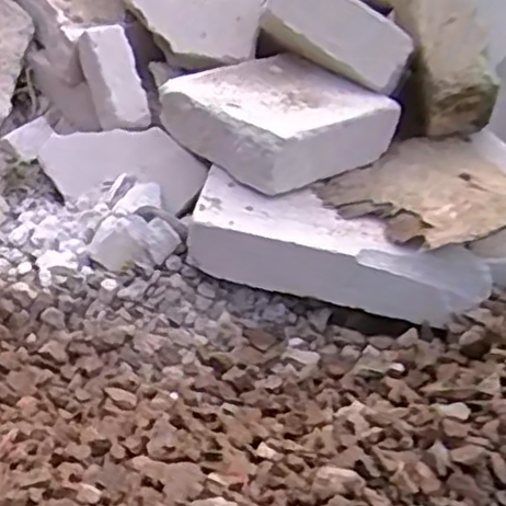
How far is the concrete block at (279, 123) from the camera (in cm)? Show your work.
Opposite edges: (175, 77), (369, 163)
True span ≈ 26.8 cm
Apparent span = sqrt((369 - 175)^2 + (163 - 77)^2) = 212 px
Focal length ≈ 760 px
Depth = focal length * true span / apparent span = 760 * 26.8 / 212 = 96.1 cm
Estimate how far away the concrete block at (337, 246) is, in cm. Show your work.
Opposite edges: (192, 217), (492, 288)
True span ≈ 35.5 cm
Apparent span = sqrt((492 - 192)^2 + (288 - 217)^2) = 308 px
Depth = focal length * true span / apparent span = 760 * 35.5 / 308 = 87.6 cm
